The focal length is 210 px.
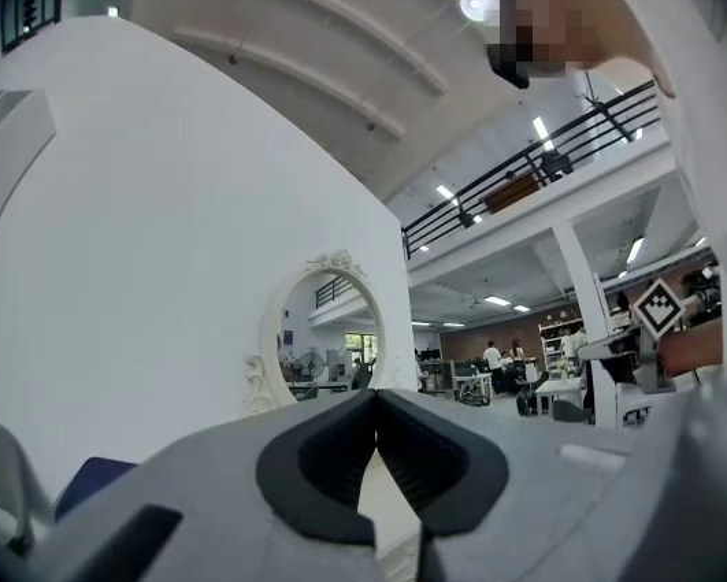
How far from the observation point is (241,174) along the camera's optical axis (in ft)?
2.36

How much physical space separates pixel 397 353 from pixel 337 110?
5187 mm

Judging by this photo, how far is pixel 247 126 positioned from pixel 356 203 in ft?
2.32

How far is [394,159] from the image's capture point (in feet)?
15.33

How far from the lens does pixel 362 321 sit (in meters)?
0.92

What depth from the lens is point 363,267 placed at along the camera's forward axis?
983 mm

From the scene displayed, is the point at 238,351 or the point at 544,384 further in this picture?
the point at 544,384

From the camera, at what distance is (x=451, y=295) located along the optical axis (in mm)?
4448

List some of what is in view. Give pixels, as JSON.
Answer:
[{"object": "oval mirror", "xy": [327, 344]}]

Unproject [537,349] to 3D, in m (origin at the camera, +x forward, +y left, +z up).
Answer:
(5.022, -5.300, -1.837)

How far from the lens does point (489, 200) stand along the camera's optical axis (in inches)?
107.93

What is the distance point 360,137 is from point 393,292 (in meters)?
5.04

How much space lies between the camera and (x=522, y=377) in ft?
15.38

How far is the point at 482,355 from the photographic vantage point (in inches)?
220.92

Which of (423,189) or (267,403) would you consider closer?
(267,403)

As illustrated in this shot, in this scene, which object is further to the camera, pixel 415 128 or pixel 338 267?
pixel 415 128

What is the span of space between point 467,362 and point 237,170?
6497 mm

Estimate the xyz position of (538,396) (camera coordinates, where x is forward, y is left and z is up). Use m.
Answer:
(2.164, -2.443, -1.505)
